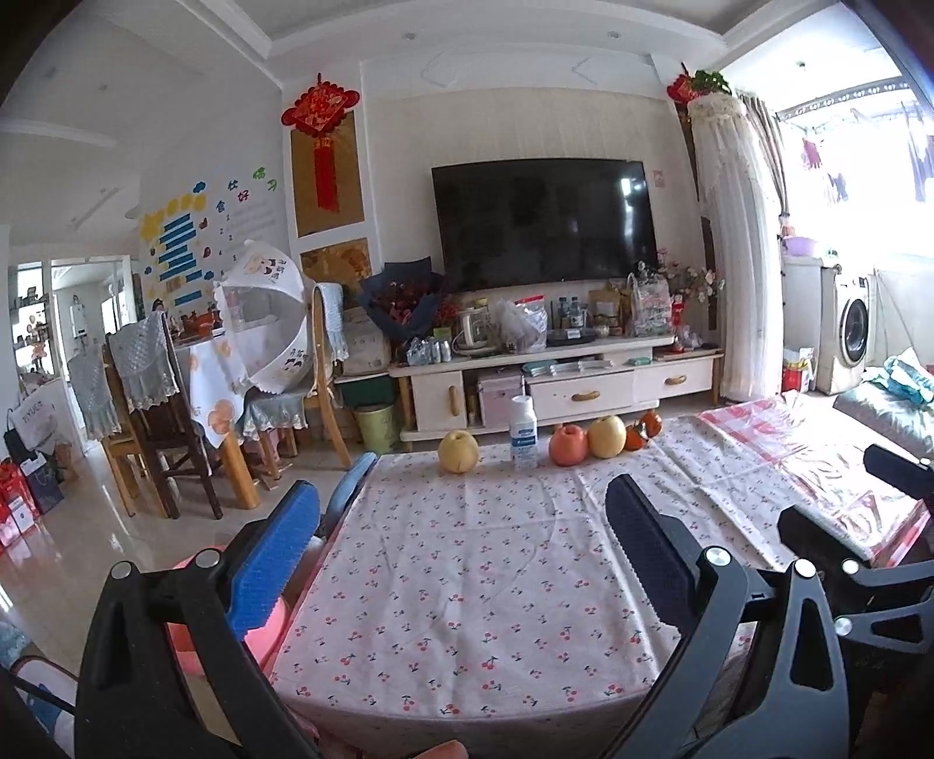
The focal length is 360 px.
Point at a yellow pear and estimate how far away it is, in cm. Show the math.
Position in the image: (459, 451)
Opposite edges: (458, 430), (458, 474)
Size in pixels = 474 − 430 = 44 px
Physical size ≈ 8.4 cm
Depth = focal length × physical size / size in pixels = 360 × 8.4 / 44 = 68.7 cm
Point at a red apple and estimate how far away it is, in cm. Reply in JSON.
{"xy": [568, 445], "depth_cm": 62.8}
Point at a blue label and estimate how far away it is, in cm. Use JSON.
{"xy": [524, 431], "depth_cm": 64.1}
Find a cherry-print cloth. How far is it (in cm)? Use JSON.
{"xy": [485, 561], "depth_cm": 43.5}
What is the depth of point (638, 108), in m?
1.558
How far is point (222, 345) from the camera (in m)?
1.229
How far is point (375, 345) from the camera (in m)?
1.805
